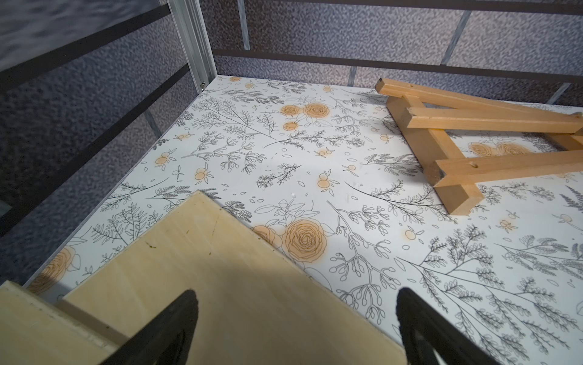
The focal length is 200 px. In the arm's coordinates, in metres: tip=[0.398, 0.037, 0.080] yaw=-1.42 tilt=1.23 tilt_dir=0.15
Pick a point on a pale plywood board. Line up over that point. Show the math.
Pale plywood board: at (270, 318)
Spot straight below the gripper: (294, 325)
Offset right in the image ≈ -0.017 m
Offset up in the image ≈ 0.004 m
Image right, in the arm's axes = (cos(yaw), sin(yaw)) = (cos(-1.42), sin(-1.42)) = (0.150, -0.989)
Image up, in the arm's axes = (-sin(yaw), cos(yaw)) = (0.989, 0.150)
Move = offset right * image right + offset up * image up = -0.017 * (0.150, -0.989) + 0.004 * (0.989, 0.150) = (0.001, 0.017) m
Goal = tip + move = (0.398, 0.037) + (0.001, 0.017) = (0.399, 0.054) m
Distance to move = sqrt(0.001^2 + 0.017^2) = 0.017 m
Lined up to begin with (within 0.02 m)? 0.017 < 0.02, so yes
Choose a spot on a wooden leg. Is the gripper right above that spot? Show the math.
Wooden leg: at (432, 145)
Spot straight below the gripper: (294, 325)
Offset right in the image ≈ 0.153 m
Offset up in the image ≈ 0.153 m
Image right, in the arm's axes = (cos(yaw), sin(yaw)) = (cos(-1.42), sin(-1.42)) = (0.150, -0.989)
Image up, in the arm's axes = (-sin(yaw), cos(yaw)) = (0.989, 0.150)
Move = offset right * image right + offset up * image up = 0.153 * (0.150, -0.989) + 0.153 * (0.989, 0.150) = (0.174, -0.128) m
Goal = tip + move = (0.398, 0.037) + (0.174, -0.128) = (0.572, -0.091) m
Distance to move = sqrt(0.174^2 + (-0.128)^2) = 0.216 m
Lined up (within 0.02 m)? 0.216 >= 0.02, so no
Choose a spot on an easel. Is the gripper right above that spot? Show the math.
Easel: at (454, 172)
Spot straight below the gripper: (294, 325)
Offset right in the image ≈ 0.138 m
Offset up in the image ≈ 0.096 m
Image right, in the arm's axes = (cos(yaw), sin(yaw)) = (cos(-1.42), sin(-1.42)) = (0.150, -0.989)
Image up, in the arm's axes = (-sin(yaw), cos(yaw)) = (0.989, 0.150)
Move = offset right * image right + offset up * image up = 0.138 * (0.150, -0.989) + 0.096 * (0.989, 0.150) = (0.116, -0.122) m
Goal = tip + move = (0.398, 0.037) + (0.116, -0.122) = (0.514, -0.085) m
Distance to move = sqrt(0.116^2 + (-0.122)^2) = 0.168 m
Lined up (within 0.02 m)? 0.168 >= 0.02, so no
